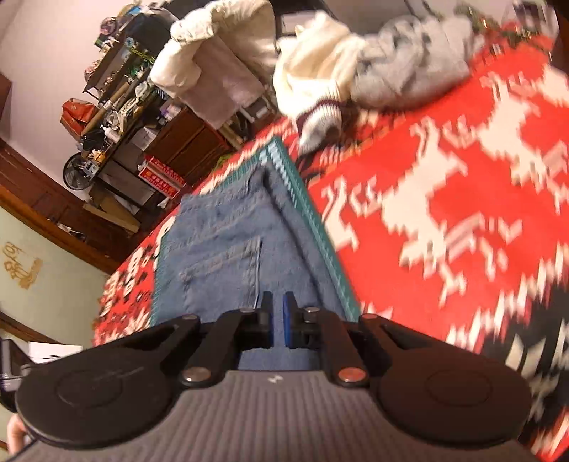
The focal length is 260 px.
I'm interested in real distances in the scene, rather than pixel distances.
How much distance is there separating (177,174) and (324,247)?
205.0 cm

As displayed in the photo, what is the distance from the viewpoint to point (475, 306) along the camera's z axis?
0.396 ft

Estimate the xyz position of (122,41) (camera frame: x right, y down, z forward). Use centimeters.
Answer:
(-112.3, -141.6, 131.2)

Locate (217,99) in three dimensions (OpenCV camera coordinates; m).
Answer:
(-0.226, -0.533, 0.940)

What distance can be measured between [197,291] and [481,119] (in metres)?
0.337

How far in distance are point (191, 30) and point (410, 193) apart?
2.748ft

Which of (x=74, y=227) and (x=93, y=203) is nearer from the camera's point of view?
(x=74, y=227)

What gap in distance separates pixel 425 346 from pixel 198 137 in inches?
76.46

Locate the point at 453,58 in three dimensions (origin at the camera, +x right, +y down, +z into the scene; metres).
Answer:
(0.194, -0.190, 0.188)

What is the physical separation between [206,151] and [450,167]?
188.2cm

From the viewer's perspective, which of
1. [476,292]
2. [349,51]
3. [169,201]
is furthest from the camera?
[169,201]

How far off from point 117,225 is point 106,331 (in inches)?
96.21

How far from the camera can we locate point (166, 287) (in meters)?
0.311

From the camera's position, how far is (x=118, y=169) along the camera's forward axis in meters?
2.182

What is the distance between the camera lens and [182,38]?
633 mm

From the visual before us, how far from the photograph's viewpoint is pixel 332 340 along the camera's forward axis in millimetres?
72

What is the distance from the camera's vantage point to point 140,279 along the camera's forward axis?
47.1 centimetres

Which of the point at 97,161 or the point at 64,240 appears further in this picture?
the point at 97,161

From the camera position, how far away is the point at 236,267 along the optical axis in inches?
9.96

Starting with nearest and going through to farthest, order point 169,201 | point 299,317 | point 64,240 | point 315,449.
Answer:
point 315,449 → point 299,317 → point 64,240 → point 169,201

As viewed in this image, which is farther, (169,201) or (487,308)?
(169,201)

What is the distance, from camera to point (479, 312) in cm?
11.7

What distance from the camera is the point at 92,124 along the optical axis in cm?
160.8
